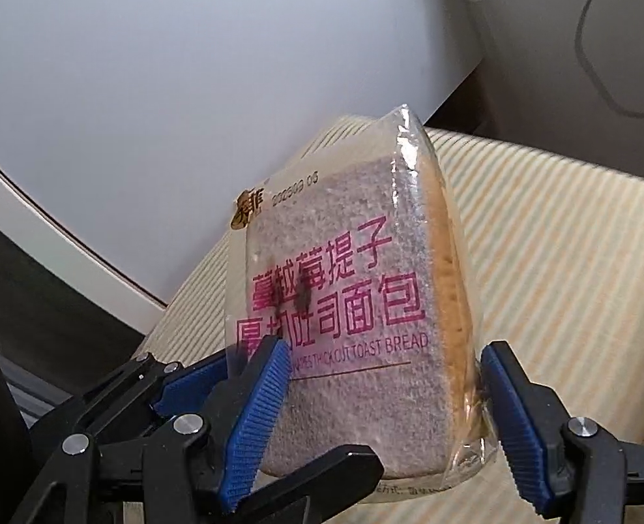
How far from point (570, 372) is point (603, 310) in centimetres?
4.2

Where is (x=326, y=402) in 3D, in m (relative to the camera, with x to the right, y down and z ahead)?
(0.001, 0.039, 0.109)

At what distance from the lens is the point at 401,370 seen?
0.096 meters

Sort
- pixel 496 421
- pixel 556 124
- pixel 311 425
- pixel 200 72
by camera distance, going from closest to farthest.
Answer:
pixel 496 421
pixel 311 425
pixel 200 72
pixel 556 124

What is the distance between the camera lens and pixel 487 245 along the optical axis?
24.9 centimetres

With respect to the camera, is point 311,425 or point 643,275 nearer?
point 311,425

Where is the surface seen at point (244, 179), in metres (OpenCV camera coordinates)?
(-0.088, -0.090, 0.436)

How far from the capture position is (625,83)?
38.6 centimetres

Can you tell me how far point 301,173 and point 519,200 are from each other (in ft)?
0.623

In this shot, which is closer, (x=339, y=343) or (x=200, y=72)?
(x=339, y=343)

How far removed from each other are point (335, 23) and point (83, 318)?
1.517 feet

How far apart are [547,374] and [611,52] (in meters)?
0.459

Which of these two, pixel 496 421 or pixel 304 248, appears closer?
pixel 496 421

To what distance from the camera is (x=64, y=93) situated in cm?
28.7

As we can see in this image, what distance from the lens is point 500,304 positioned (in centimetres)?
22.2

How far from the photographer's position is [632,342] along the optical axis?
163 mm

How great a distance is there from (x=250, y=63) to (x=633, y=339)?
1.365 ft

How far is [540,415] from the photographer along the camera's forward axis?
0.071 meters

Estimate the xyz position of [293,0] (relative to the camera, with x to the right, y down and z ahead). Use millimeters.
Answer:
(-41, -288, 378)

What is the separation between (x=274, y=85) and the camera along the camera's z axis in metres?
0.412

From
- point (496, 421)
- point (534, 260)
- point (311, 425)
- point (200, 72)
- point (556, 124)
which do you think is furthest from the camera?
point (556, 124)

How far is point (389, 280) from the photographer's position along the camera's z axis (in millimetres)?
100

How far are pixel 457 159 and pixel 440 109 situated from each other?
1.622 ft
